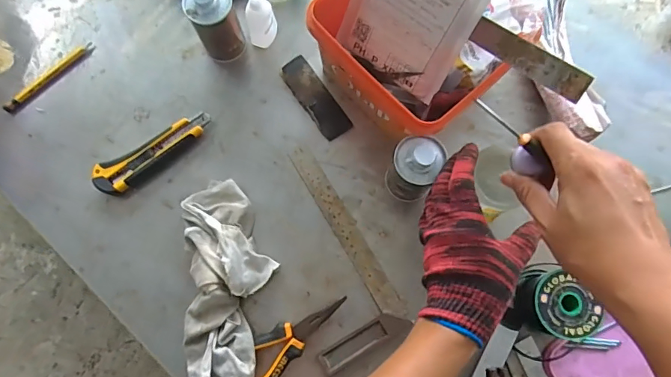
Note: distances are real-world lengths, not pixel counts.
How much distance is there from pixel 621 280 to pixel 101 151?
54.9 centimetres

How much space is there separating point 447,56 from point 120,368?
1.206 m

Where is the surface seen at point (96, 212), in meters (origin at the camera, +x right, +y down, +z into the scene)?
(-0.285, 0.028, 0.529)

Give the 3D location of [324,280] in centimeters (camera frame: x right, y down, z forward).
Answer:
(-1.3, 10.8, 51.7)

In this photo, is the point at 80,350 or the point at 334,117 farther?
the point at 80,350

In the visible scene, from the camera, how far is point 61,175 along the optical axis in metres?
0.538

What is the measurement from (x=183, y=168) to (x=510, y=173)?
1.228 ft

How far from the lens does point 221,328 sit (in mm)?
482

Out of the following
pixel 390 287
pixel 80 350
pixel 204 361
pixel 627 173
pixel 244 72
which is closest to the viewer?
pixel 627 173

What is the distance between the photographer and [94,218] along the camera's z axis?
0.527 meters

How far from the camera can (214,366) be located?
468mm

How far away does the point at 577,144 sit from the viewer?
1.062 feet

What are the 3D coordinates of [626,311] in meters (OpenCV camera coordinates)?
(0.185, 0.078, 0.282)

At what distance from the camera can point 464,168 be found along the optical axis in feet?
1.379

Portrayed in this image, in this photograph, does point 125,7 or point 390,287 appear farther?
point 125,7

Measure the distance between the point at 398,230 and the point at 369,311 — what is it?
0.101 metres

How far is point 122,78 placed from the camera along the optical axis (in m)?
0.570

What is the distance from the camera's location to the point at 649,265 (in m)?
0.283

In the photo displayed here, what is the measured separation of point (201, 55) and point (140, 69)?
8.0 cm

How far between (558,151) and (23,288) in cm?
141.8

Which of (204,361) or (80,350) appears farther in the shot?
(80,350)

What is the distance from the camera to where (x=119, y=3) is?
59.5 centimetres

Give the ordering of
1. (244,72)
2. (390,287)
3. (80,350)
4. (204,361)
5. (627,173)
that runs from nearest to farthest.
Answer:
(627,173) < (204,361) < (390,287) < (244,72) < (80,350)
